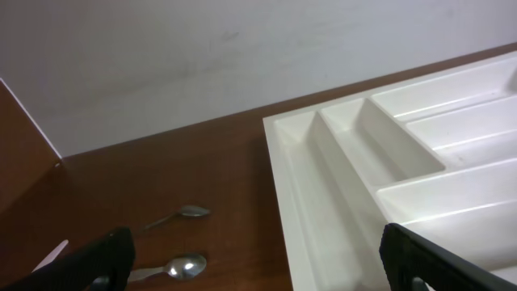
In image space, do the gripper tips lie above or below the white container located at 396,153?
below
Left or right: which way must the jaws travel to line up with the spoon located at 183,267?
left
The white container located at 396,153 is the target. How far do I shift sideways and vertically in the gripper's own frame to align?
right 183 millimetres, down 91 millimetres
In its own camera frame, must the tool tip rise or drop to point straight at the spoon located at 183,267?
down
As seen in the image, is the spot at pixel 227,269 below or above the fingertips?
below
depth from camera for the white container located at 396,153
349 millimetres
